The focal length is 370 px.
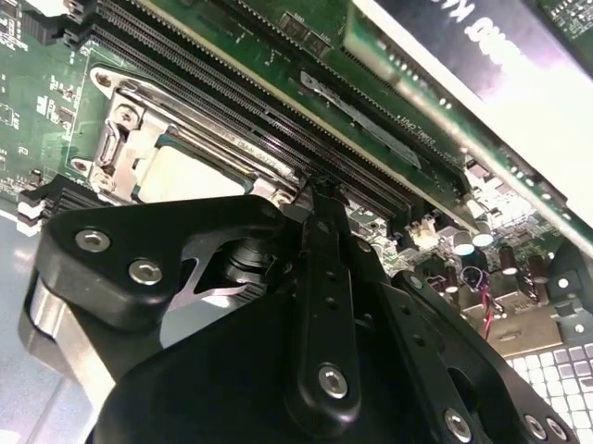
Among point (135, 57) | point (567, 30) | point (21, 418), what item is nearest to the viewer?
point (567, 30)

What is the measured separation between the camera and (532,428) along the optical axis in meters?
0.073

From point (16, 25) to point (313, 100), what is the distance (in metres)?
0.108

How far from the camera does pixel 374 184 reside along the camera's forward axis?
14.8 centimetres

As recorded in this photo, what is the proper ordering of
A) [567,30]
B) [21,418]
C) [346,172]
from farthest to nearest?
[21,418] > [346,172] > [567,30]

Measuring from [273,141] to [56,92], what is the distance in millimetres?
87

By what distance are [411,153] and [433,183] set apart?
0.013 metres

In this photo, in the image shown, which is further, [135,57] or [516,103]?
[135,57]

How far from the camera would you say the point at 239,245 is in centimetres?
10.9

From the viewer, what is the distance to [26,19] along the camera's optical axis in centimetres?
10.1

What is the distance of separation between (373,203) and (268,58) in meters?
0.079

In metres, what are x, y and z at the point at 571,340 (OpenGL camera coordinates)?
(0.119, -0.052, -0.157)

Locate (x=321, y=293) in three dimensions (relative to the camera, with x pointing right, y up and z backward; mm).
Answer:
(6, -17, -83)

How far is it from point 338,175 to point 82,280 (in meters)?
0.103

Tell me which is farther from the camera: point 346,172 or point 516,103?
point 346,172

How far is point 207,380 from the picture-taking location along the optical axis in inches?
2.37

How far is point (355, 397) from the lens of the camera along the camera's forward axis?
0.202 feet

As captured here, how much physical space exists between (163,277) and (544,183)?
6.8 centimetres

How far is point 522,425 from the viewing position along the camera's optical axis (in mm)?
73

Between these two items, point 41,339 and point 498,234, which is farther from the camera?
point 498,234

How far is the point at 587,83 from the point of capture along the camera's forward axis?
42 mm

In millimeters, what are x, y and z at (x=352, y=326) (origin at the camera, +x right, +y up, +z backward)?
(12, -22, -77)

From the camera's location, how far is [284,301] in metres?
0.085
